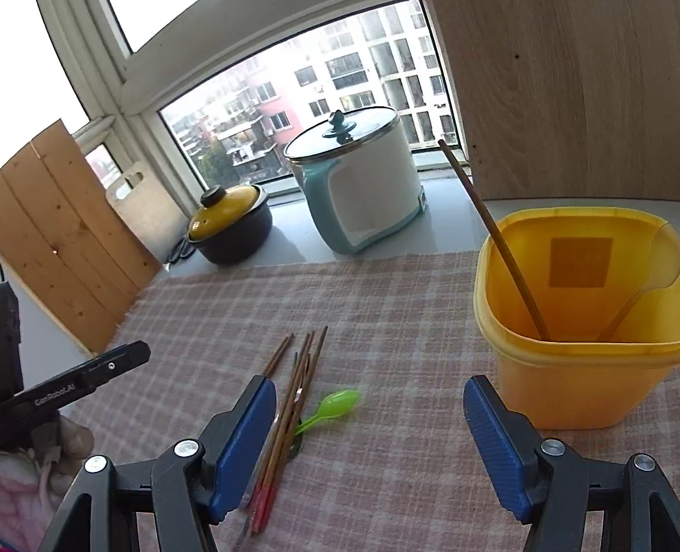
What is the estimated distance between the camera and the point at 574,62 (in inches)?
10.97

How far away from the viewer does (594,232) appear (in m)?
0.18

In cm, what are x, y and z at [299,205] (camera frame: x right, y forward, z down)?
(-8.0, 65.2, -13.9)

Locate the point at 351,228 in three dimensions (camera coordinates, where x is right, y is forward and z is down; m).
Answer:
(0.014, 0.430, -0.060)

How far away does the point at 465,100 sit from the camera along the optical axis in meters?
0.38

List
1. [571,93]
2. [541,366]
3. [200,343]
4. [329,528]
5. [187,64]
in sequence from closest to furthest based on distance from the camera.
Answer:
[541,366], [329,528], [571,93], [200,343], [187,64]

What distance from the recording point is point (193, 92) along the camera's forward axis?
61.8cm

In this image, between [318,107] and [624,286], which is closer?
[624,286]

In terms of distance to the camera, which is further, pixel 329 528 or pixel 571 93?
pixel 571 93

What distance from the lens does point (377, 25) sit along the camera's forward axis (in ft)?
1.44

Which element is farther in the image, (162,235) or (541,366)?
(162,235)

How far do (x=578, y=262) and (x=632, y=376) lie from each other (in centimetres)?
10.9

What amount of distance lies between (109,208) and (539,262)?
2.517 ft

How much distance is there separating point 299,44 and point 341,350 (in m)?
0.52

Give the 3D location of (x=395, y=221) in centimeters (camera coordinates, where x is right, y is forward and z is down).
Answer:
(7.6, 45.3, -7.5)

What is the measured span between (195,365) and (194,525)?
0.42 m

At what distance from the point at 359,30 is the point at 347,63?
6.7 centimetres

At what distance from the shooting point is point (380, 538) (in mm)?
204

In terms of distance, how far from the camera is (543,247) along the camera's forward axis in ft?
0.69

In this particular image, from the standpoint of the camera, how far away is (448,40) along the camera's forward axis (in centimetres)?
33.7

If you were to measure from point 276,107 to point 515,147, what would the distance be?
17.93 inches

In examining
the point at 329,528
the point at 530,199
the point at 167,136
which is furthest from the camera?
the point at 167,136

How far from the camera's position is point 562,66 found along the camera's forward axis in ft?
0.95
